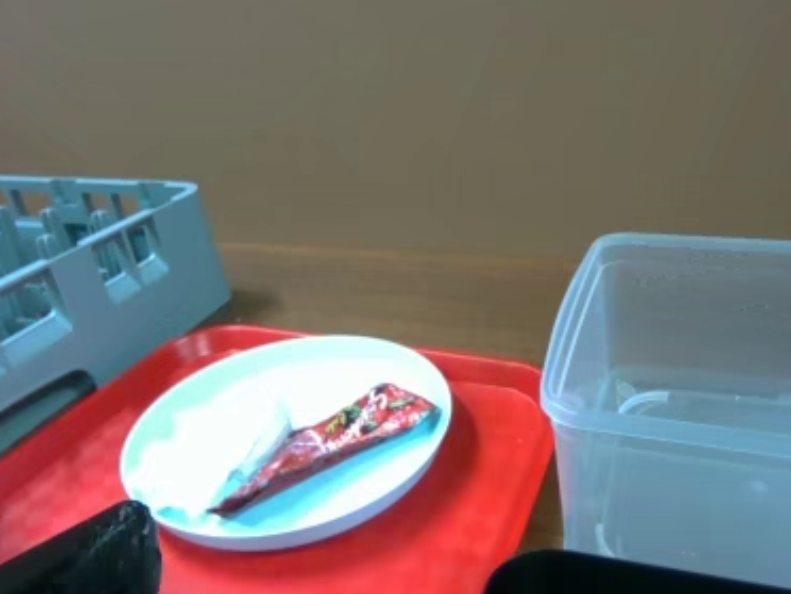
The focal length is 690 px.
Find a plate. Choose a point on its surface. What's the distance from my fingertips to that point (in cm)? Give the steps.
Where the fingertips would meet: pixel (487, 537), depth ~ 9.5 cm
Plate: pixel (305, 377), depth ~ 46.3 cm
Forward = object depth - fingertip depth = 46.3 - 9.5 = 36.8 cm
Right of the fingertips ~ -12.3 cm
Down from the fingertips ~ 2.8 cm
Straight-line distance = sqrt(forward**2 + right**2 + down**2) = sqrt(36.8**2 + (-12.3)**2 + 2.8**2) = 38.9 cm
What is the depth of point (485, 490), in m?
0.368
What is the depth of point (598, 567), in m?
0.270
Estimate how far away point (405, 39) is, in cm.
59.0
